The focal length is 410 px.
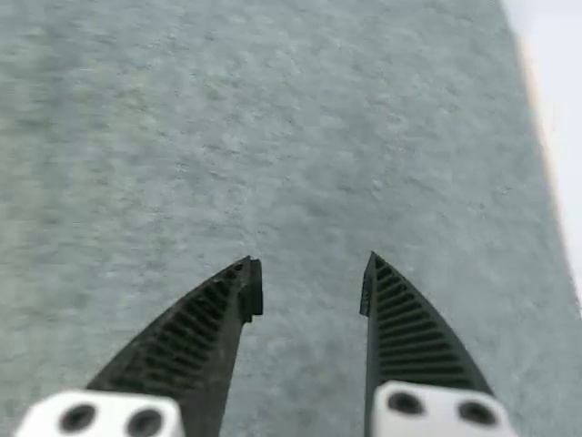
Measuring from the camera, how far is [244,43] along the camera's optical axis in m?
0.280

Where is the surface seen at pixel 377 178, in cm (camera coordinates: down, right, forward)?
(-2.2, 6.3, 28.2)

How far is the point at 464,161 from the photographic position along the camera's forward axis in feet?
0.991

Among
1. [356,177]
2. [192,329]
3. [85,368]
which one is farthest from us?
[356,177]

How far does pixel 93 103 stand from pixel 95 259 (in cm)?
9.3

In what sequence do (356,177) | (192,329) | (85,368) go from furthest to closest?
(356,177), (85,368), (192,329)

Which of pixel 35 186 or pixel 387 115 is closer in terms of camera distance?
pixel 35 186

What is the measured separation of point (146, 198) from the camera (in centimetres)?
24.3

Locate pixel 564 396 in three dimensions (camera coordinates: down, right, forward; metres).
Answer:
(0.123, 0.186, 0.274)

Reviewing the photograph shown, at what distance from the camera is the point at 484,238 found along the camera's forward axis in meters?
0.291

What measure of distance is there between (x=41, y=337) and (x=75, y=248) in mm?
48

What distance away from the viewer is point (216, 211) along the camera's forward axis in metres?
0.250

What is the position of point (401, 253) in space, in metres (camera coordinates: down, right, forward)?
(0.027, 0.076, 0.272)

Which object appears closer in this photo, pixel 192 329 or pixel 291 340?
pixel 192 329

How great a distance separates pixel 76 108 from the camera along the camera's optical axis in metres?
0.244

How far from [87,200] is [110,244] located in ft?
0.093

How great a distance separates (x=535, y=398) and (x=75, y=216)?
305mm

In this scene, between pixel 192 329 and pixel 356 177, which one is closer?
pixel 192 329

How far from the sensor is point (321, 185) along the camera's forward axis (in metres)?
0.270

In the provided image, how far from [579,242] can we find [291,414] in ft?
0.793

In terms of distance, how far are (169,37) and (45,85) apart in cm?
8.0

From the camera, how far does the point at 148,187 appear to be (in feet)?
0.801

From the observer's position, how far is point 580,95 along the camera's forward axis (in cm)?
32.4
